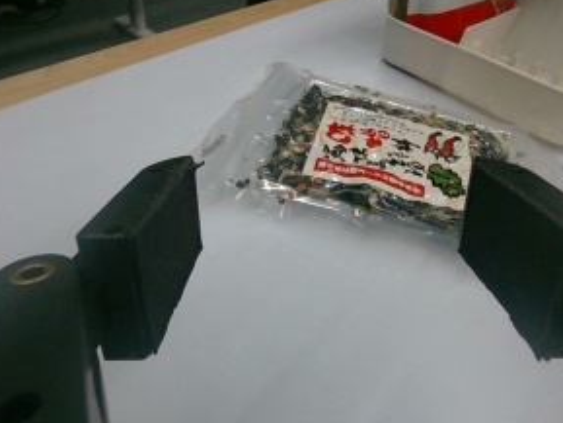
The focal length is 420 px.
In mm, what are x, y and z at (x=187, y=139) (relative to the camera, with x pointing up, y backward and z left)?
(55, -327, 71)

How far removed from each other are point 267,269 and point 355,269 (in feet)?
0.174

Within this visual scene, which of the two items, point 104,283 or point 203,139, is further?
point 203,139

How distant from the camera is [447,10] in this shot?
39.1 centimetres

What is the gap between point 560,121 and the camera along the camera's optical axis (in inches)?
13.53

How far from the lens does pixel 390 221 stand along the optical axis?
10.50 inches

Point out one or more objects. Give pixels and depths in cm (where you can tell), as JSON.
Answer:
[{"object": "tray", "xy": [538, 71]}, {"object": "packet", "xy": [380, 160], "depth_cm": 30.3}]

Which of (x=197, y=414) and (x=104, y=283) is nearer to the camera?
(x=104, y=283)

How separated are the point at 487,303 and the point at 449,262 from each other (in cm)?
3.3

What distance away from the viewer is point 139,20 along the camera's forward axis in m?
1.734

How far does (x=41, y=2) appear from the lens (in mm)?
1851

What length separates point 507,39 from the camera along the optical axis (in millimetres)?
453

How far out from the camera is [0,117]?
325mm

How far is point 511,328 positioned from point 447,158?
0.437 ft

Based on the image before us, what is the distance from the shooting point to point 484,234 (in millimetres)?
95

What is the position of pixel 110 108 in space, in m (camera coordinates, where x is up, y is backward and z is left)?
(0.083, -0.345, 0.137)

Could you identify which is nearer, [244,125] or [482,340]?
[482,340]

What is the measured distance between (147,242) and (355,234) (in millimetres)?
209
